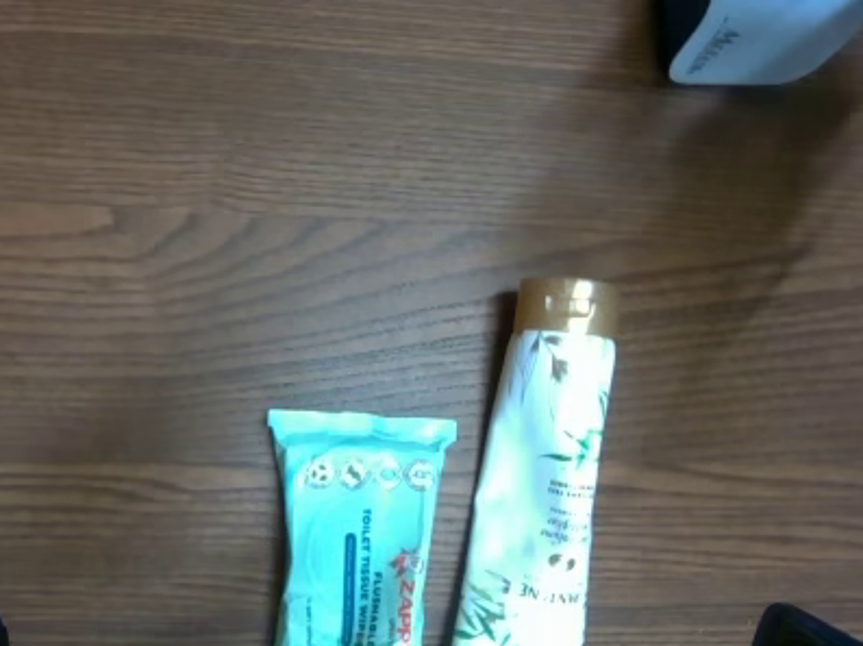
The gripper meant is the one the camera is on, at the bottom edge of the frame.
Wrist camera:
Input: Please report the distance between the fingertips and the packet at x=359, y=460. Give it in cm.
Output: 22.4 centimeters
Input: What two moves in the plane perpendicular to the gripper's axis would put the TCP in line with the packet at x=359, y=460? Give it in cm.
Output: Left 0.3 centimeters; down 9.5 centimeters
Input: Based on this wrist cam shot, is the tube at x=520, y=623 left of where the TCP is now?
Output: No
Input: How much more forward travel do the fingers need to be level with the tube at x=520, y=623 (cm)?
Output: 16.8 centimeters
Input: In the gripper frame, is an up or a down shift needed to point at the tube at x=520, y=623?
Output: Down
